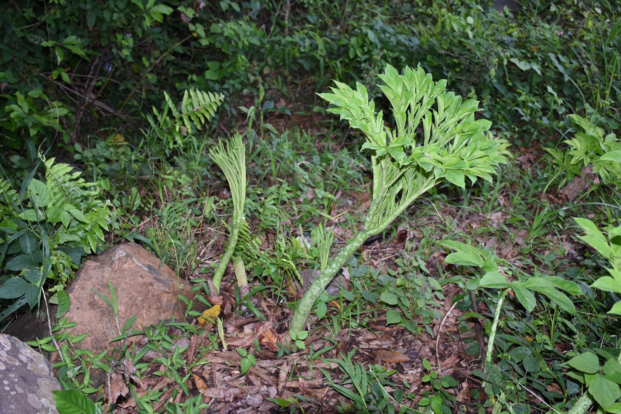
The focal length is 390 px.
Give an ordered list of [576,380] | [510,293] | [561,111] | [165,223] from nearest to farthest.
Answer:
[576,380], [510,293], [165,223], [561,111]

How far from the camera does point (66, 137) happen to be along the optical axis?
358cm

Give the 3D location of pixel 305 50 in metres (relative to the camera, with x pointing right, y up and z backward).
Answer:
(-0.06, 1.66, -4.16)

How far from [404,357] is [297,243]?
0.95 m

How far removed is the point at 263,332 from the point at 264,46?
3.08 m

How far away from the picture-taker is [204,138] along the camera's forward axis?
3.54 m

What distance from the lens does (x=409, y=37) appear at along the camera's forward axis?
3934 mm

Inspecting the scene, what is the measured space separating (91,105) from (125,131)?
441 mm

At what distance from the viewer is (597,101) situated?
342 cm

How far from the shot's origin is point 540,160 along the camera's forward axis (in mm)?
3334

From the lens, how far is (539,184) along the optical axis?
10.5 feet

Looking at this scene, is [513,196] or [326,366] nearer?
[326,366]

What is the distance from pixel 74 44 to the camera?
143 inches

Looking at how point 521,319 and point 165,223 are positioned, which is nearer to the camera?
point 521,319

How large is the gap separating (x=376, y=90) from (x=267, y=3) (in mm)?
1907

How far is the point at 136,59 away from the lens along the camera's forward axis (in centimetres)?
420

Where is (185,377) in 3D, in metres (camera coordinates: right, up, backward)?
(-0.66, -0.89, -2.04)

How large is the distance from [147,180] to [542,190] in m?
3.27

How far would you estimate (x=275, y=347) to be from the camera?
2.29m

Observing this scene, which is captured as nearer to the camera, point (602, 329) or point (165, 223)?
point (602, 329)

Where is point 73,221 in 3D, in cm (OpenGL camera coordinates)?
(-139, -9, -229)

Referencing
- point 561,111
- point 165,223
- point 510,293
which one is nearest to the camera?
point 510,293

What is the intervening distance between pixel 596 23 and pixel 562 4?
67cm
